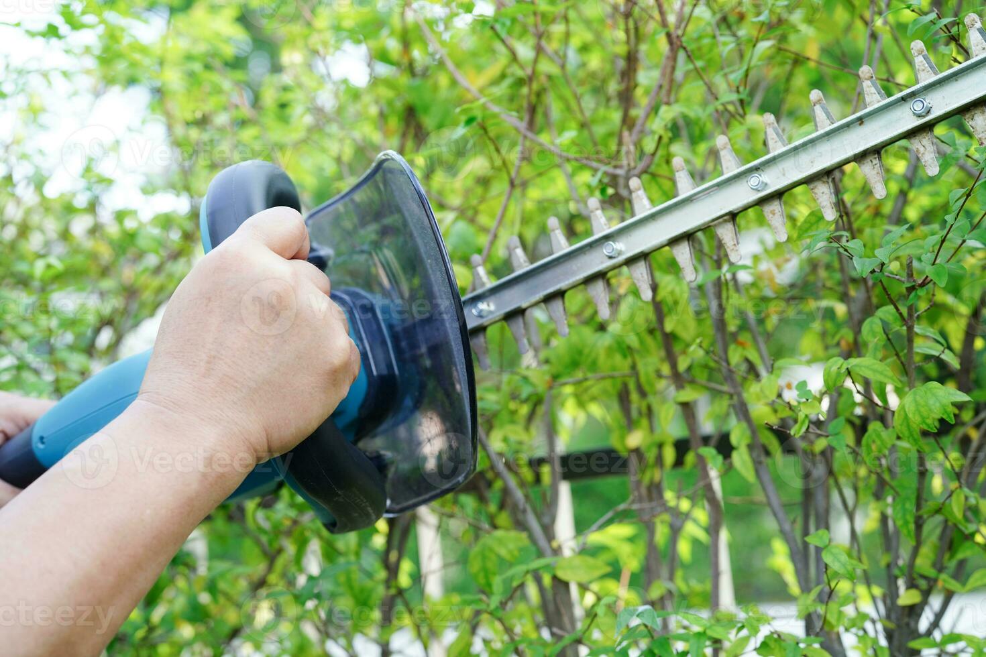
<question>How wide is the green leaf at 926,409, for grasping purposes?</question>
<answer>Approximately 0.021 meters</answer>
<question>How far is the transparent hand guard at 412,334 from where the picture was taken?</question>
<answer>Approximately 0.609 meters</answer>
